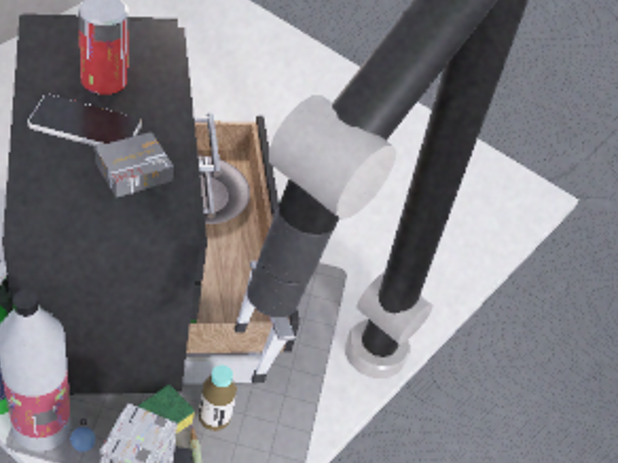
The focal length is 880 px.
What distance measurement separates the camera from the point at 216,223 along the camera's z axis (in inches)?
57.11

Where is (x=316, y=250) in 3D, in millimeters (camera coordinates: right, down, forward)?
(7, 19, 868)

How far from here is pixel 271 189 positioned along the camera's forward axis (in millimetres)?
1442

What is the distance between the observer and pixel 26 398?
3.697 feet

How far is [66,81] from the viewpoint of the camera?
1.258 meters

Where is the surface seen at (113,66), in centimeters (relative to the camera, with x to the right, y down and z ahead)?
(-27.0, -22.7, 121.6)

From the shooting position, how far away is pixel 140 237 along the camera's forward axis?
108.4 centimetres

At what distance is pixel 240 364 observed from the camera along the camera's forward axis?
1334 millimetres

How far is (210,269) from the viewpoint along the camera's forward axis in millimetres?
1403

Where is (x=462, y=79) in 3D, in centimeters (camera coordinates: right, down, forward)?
(15.9, -15.8, 97.3)

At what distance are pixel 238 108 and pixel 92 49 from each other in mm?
654

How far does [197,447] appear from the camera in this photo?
127.4 cm

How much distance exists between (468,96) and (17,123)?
0.598 meters

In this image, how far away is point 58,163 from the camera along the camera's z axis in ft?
3.758
